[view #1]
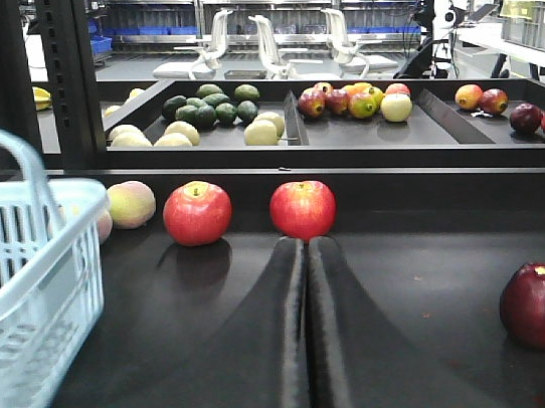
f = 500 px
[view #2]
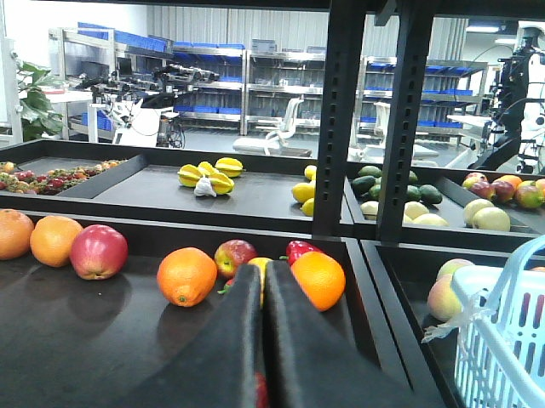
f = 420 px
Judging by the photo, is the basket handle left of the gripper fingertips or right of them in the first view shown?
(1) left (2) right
1
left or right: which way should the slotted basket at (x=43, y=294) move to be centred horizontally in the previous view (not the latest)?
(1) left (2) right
2
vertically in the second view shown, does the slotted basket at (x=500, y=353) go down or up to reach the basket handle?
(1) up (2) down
1
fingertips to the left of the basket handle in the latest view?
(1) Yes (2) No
1
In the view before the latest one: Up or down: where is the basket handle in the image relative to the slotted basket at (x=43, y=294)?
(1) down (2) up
2
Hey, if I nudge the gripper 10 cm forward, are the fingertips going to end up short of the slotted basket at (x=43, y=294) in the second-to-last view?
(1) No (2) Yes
2
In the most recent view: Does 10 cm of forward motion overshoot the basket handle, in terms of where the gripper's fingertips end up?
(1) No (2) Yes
1
